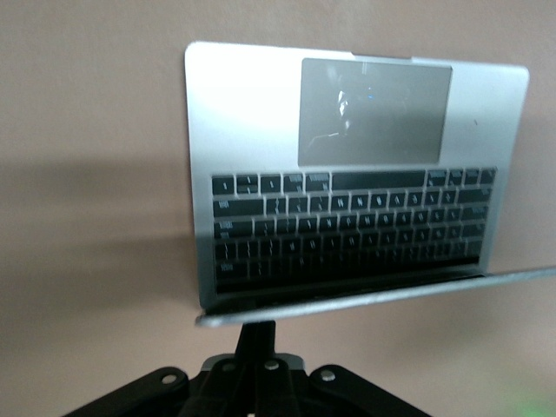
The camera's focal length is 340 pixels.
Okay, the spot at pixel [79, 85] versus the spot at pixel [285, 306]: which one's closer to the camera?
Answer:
The spot at pixel [79, 85].
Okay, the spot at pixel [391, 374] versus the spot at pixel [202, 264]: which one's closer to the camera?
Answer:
The spot at pixel [202, 264].
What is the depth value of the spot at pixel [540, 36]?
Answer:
298 mm.
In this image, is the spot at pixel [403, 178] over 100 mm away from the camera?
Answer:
Yes.
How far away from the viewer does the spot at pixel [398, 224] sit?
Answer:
314 mm.
